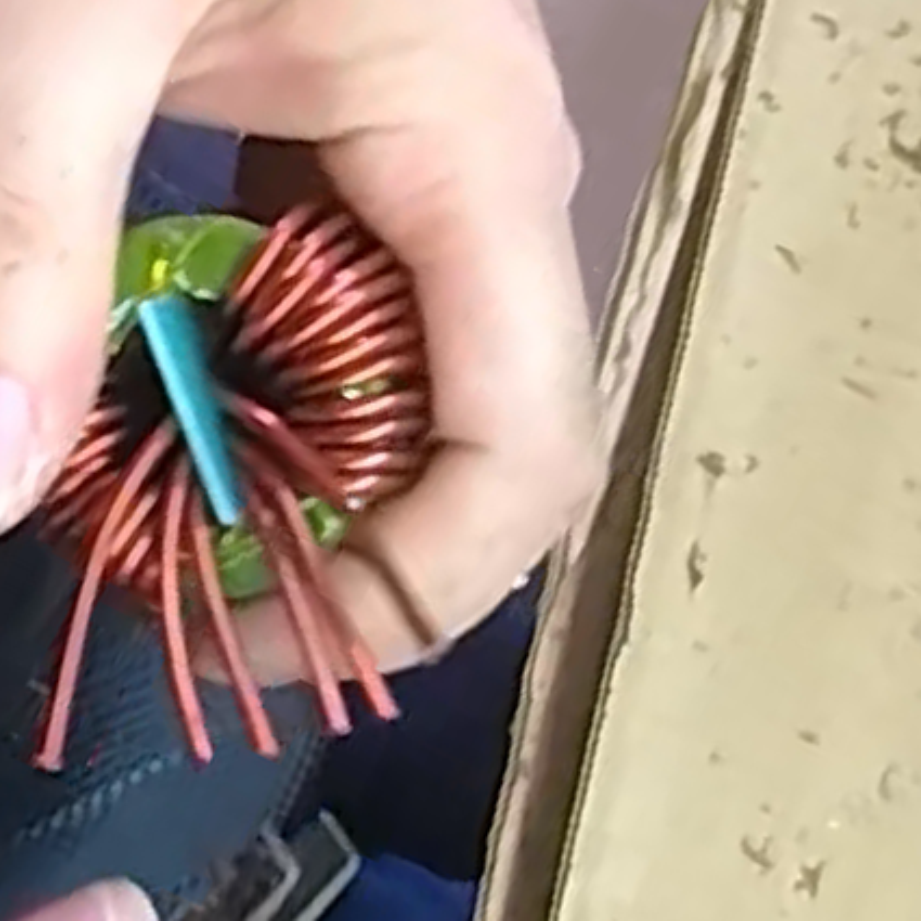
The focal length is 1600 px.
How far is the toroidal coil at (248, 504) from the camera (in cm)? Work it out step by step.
Edge pixels: (230, 213), (206, 762)
Physical span ≈ 6.0 cm
Span in the image = √((230 - 206)² + (762 - 213)²) = 550 px
Depth = focal length × physical span / span in the image = 1600 × 6.0 / 550 = 17.5 cm
